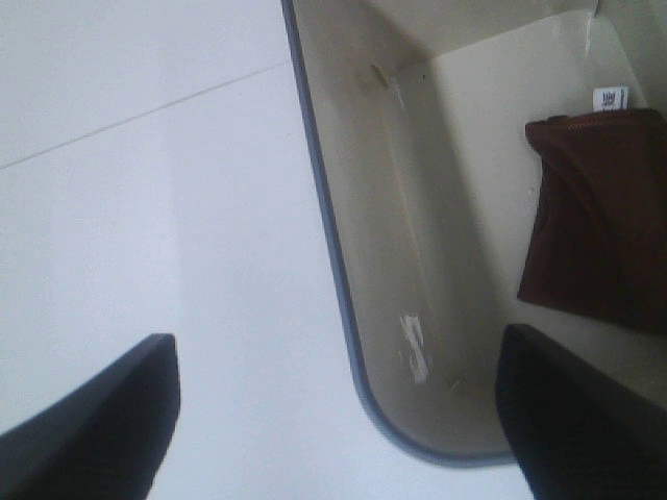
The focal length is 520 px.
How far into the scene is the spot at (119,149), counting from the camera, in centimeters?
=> 62.2 centimeters
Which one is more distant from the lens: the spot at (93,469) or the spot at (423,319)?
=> The spot at (423,319)
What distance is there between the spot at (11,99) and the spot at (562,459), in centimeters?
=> 79.7 centimeters
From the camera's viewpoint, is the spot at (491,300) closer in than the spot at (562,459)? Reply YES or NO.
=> NO
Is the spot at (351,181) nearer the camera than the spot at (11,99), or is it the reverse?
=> The spot at (351,181)
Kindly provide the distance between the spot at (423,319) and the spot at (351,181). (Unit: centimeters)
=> 15.8 centimeters
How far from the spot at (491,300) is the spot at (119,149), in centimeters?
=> 45.6 centimeters
